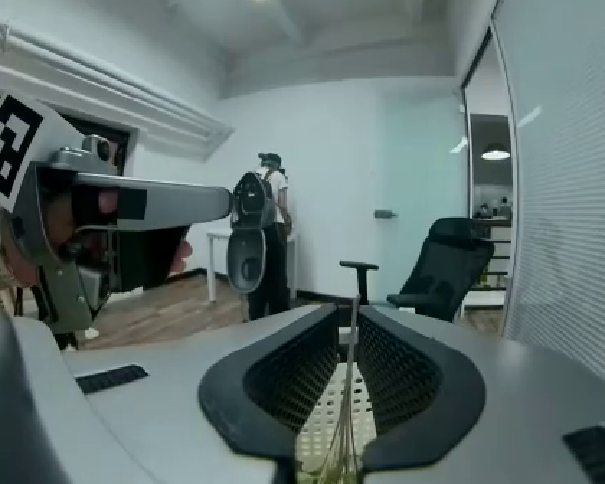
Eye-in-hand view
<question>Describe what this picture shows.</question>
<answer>A wide-angle view from a gripper in a white-walled office, with another hand-held gripper device at the left, a person in a cap standing at the back, and an office chair by a glass door.</answer>
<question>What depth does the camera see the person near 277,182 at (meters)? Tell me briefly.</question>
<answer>1.71 metres or so.</answer>
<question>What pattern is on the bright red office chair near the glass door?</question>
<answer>The office chair near the glass door is black, not bright red.</answer>
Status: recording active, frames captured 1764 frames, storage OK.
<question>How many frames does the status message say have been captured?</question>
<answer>1764 frames</answer>
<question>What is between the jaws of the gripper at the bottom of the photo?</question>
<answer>Thin, stem-like strands</answer>
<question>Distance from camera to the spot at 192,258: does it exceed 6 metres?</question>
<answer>No</answer>
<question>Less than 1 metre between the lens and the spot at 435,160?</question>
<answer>No</answer>
